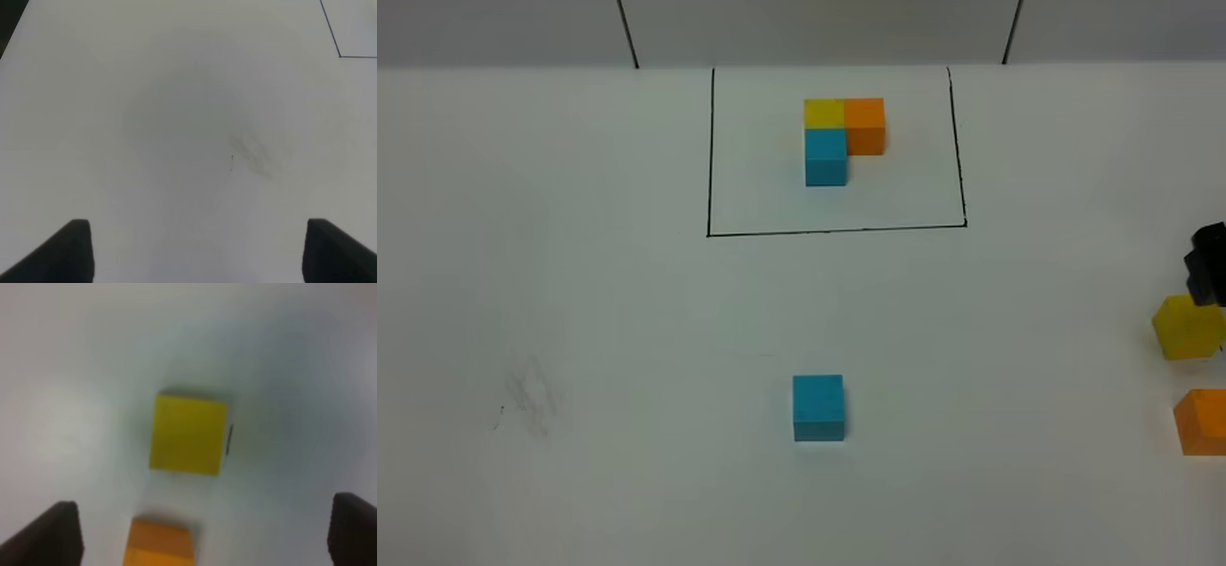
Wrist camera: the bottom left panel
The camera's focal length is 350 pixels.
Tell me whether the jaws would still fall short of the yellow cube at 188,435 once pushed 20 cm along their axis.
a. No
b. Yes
a
